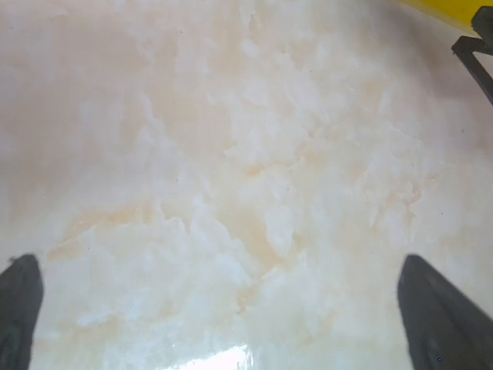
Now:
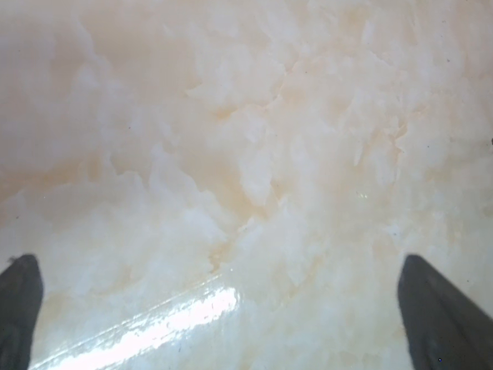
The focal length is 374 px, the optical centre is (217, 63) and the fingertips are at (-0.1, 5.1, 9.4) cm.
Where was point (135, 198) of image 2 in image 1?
[178, 240]
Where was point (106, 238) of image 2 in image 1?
[154, 273]
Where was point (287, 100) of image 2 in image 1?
[309, 162]
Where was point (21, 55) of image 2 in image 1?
[99, 116]
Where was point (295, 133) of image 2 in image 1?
[315, 192]
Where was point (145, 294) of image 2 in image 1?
[183, 326]
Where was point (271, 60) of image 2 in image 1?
[296, 126]
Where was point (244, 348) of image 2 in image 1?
out of view
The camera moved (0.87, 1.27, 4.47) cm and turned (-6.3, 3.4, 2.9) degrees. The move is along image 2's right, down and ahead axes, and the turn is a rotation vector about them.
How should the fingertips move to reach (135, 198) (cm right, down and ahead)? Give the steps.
Match in image 1: (178, 240)
Lens distortion: small
Without the rotation = (178, 240) rotated by (6.3, -3.4, -2.9) degrees = (165, 195)
Disparity in x = 165 − 135 = 30 px
Pixels from centre = 165 − 217 = -52 px
Depth = (focal length × move right − pixels from centre × move ahead) ÷ disparity = (374 × 0.87 − (-52) × 4.47) ÷ 30 = (325.38 − (-232.44)) ÷ 30 = 557.82 ÷ 30 = 18.6 cm
Right of the camera ≈ -4.1 cm
Down from the camera ≈ 6.3 cm
Offset = (right, down, depth) − fingertips = (-4.1, 6.3, 18.6) − (-0.1, 5.1, 9.4) = (-4.0, 1.2, 9.2) cm
Between the fingers? no
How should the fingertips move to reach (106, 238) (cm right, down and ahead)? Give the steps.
Match in image 1: (154, 273)
Lens distortion: small
Without the rotation = (154, 273) rotated by (6.3, -3.4, -2.9) degrees = (144, 227)
Disparity in x = 144 − 106 = 38 px
Pixels from centre = 144 − 217 = -73 px
Depth = (focal length × move right − pixels from centre × move ahead) ÷ disparity = (374 × 0.87 − (-73) × 4.47) ÷ 38 = (325.38 − (-326.31)) ÷ 38 = 651.69 ÷ 38 = 17.1 cm
Right of the camera ≈ -5.1 cm
Down from the camera ≈ 7.5 cm
Offset = (right, down, depth) − fingertips = (-5.1, 7.5, 17.1) − (-0.1, 5.1, 9.4) = (-5.0, 2.4, 7.7) cm
Between the fingers? no
